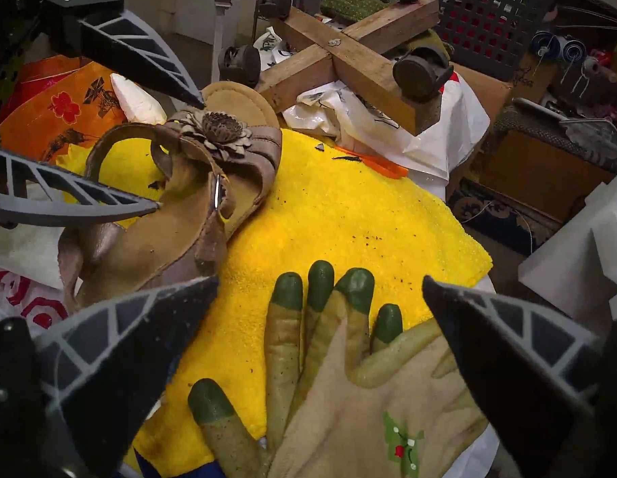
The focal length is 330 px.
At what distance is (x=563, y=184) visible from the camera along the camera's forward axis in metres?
1.498

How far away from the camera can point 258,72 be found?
0.365 metres

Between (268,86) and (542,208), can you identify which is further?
(542,208)

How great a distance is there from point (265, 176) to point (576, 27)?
2.211 m

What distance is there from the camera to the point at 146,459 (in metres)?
0.172

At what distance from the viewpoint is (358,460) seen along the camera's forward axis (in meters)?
0.178

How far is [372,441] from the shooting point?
0.184 meters

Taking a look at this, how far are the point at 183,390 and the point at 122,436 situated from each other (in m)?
0.136

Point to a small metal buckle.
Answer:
[216,190]

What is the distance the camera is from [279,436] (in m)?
0.187

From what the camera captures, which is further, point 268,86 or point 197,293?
point 268,86

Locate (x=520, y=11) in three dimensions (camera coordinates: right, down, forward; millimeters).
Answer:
(402, -420, 503)

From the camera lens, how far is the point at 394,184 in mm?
364

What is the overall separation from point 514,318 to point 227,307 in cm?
18.0

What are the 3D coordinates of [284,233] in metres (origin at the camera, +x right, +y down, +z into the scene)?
(-0.019, -0.004, 0.259)

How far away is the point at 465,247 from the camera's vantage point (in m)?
0.328

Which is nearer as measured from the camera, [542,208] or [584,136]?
[584,136]

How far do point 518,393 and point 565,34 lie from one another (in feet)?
7.542
